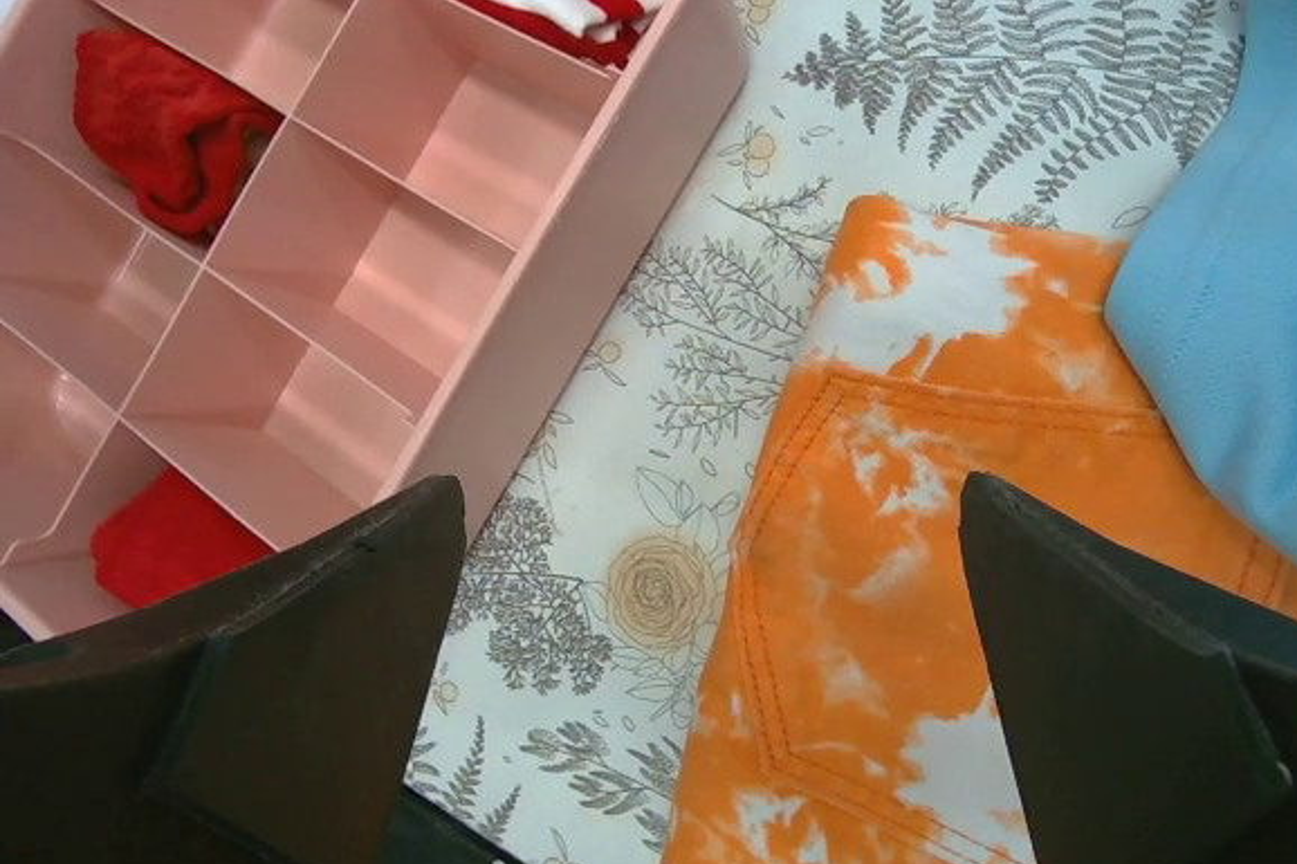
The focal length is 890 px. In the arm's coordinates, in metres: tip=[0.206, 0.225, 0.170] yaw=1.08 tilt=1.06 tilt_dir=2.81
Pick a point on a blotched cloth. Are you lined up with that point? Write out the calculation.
Blotched cloth: at (871, 555)
Where the gripper would land, going straight down: (829, 515)
Gap right in the picture: about 0.012 m
Gap up in the picture: about -0.012 m
Picture right, in the arm's axes = (cos(yaw), sin(yaw)) = (cos(1.08), sin(1.08)) = (0.471, 0.882)
Picture up, in the arm's axes = (-sin(yaw), cos(yaw)) = (-0.882, 0.471)
Move = gap right * picture right + gap up * picture up = 0.012 * (0.471, 0.882) + (-0.012) * (-0.882, 0.471) = (0.016, 0.005) m
Target = tip + move = (0.206, 0.225) + (0.016, 0.005) = (0.222, 0.230) m
Length of the move = sqrt(0.016^2 + 0.005^2) = 0.017 m
Lined up (within 0.02 m)? 0.017 < 0.02, so yes
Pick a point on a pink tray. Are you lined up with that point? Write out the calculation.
Pink tray: at (674, 39)
Where the gripper would land, going straight down: (829, 515)
Gap right in the picture: about -0.034 m
Gap up in the picture: about 0.135 m
Picture right, in the arm's axes = (cos(yaw), sin(yaw)) = (cos(1.08), sin(1.08)) = (0.471, 0.882)
Picture up, in the arm's axes = (-sin(yaw), cos(yaw)) = (-0.882, 0.471)
Move = gap right * picture right + gap up * picture up = -0.034 * (0.471, 0.882) + 0.135 * (-0.882, 0.471) = (-0.135, 0.034) m
Target = tip + move = (0.206, 0.225) + (-0.135, 0.034) = (0.071, 0.259) m
Length of the move = sqrt((-0.135)^2 + 0.034^2) = 0.139 m
Lined up (within 0.02 m)? 0.139 >= 0.02, so no
